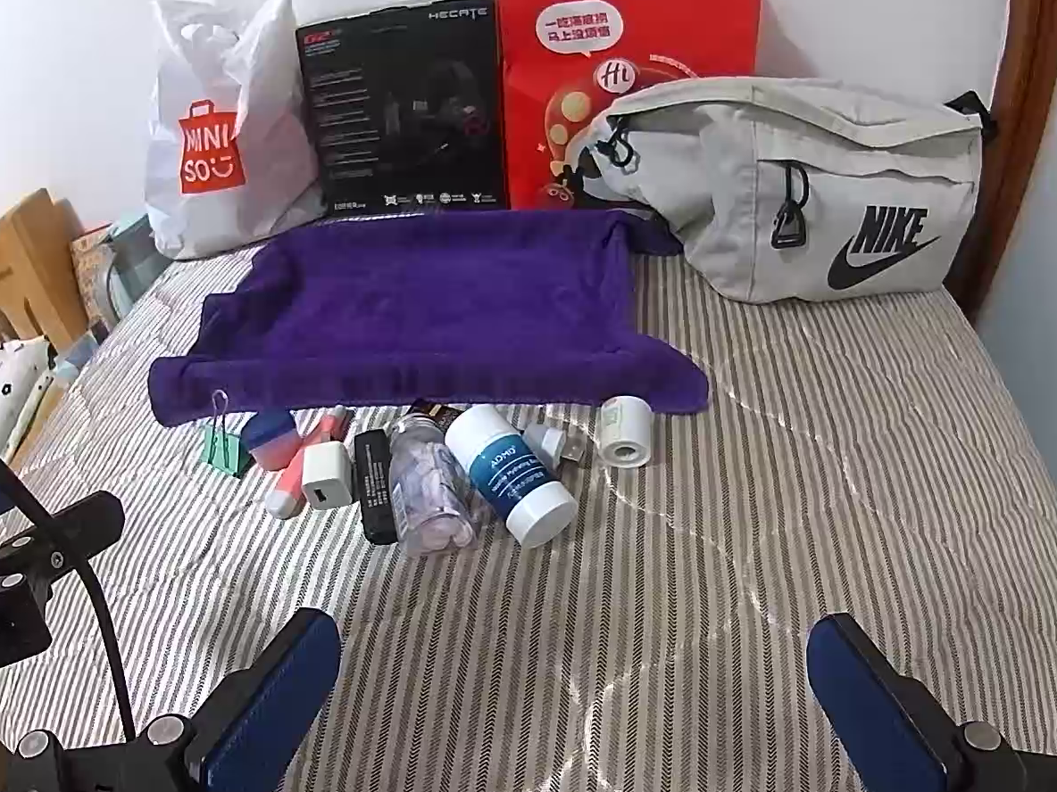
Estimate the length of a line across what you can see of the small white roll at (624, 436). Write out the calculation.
Real span ≈ 4.1 cm
Edge pixels: (624, 467), (626, 395)
Apparent span = √((626 - 624)² + (467 - 395)²) = 72 px
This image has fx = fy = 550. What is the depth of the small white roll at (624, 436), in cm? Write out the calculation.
Depth = focal length · real span / apparent span = 550 · 4.1 / 72 = 31.3 cm
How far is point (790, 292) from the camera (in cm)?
40.0
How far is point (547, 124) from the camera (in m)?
0.437
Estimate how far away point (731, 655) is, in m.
0.243
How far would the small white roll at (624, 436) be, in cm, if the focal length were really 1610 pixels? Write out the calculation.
Depth = focal length · real span / apparent span = 1610 · 4.1 / 72 = 91.7 cm
